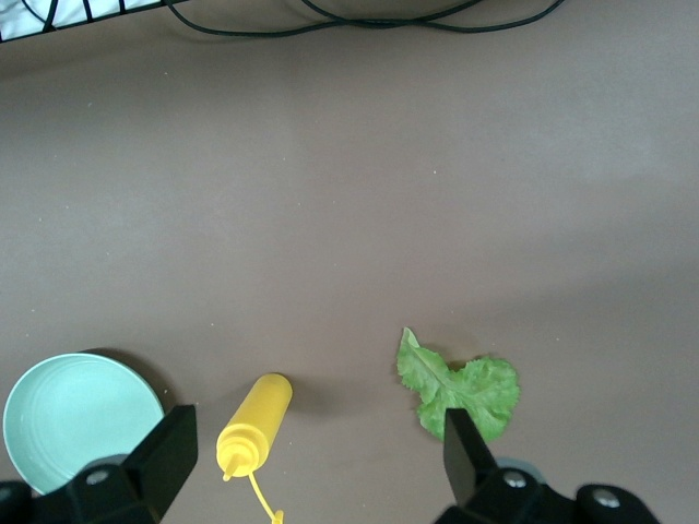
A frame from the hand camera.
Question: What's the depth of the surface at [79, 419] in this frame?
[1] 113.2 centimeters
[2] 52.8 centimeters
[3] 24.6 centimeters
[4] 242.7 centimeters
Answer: 2

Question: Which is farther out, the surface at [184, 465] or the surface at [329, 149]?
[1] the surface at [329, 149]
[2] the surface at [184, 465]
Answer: 1

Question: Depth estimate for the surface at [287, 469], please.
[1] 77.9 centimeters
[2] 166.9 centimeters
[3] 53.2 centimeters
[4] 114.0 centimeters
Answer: 3

